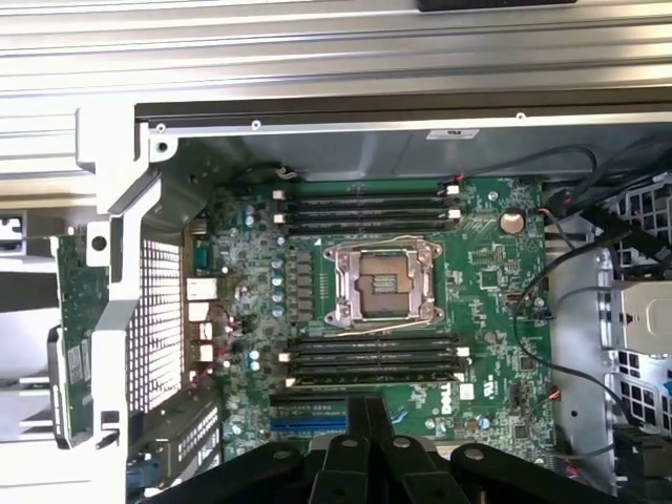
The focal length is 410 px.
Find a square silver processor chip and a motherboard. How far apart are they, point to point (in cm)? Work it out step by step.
Square silver processor chip: at (383, 275), depth ≈ 35.7 cm
Motherboard: at (337, 291), depth ≈ 35.4 cm
Difference in the image plane ≈ 4.2 cm
Depth difference = 35.7 - 35.4 = 0.3 cm
Distance = √(difference in the image plane² + depth difference²) = √(4.2² + 0.3²) = 4.2 cm
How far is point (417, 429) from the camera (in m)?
0.35
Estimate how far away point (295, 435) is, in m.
0.35
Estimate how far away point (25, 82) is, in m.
0.39
